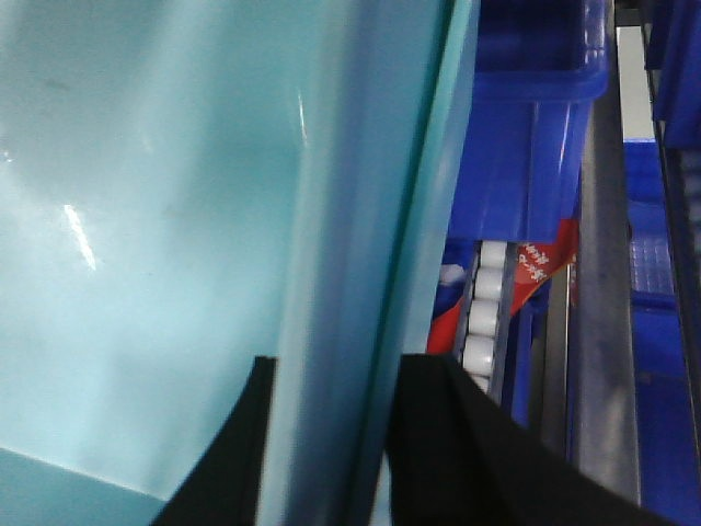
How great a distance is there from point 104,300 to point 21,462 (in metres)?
0.079

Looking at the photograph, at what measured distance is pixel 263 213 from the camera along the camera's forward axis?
7.82 inches

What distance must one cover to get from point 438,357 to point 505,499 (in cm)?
4.3

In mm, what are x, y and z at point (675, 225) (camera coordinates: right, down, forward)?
(278, -18, 465)

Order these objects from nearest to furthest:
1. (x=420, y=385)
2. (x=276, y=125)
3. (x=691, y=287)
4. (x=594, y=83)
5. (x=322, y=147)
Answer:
(x=322, y=147), (x=420, y=385), (x=276, y=125), (x=594, y=83), (x=691, y=287)

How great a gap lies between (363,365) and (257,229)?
11.5 cm

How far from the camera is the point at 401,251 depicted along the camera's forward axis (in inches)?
4.06

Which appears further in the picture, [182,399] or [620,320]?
[620,320]

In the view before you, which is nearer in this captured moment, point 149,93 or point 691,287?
point 149,93

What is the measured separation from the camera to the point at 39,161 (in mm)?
216

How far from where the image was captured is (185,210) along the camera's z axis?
0.199m

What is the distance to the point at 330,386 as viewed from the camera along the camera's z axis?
0.268ft

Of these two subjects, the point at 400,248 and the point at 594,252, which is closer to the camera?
the point at 400,248

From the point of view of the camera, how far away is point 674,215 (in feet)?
1.545

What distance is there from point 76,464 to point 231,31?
0.182 m

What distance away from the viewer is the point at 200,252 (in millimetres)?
198

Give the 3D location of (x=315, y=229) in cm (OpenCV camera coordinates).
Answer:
(-0.5, -0.2, 7.4)

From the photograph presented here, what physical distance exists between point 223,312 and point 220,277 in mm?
13

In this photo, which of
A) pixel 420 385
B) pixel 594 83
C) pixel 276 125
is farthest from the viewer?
pixel 594 83

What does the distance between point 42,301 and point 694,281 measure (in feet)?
1.458

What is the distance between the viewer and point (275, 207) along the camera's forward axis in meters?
0.201

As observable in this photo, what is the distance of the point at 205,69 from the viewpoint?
0.667ft

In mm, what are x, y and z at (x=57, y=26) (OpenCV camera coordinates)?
(-117, -88, 217)
